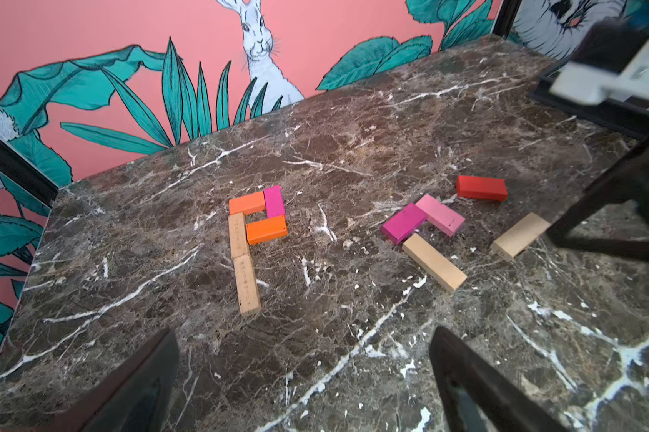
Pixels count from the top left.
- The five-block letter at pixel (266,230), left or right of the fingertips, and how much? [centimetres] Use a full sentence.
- Seen from the wrist camera, the five-block letter at pixel (266,230) is offset from the fingertips by 5.3 centimetres left.
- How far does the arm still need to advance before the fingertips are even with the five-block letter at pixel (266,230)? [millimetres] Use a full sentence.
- Counting only the direction the gripper points, the five-block letter at pixel (266,230) is ahead of the jaw tips by 263 millimetres.
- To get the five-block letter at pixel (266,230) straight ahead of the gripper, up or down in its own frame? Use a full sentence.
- In gripper coordinates, the vertical direction toward the five-block letter at pixel (266,230) is down.
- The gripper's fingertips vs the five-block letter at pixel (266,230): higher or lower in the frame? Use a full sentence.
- In the frame, the gripper's fingertips appear lower than the five-block letter at pixel (266,230).
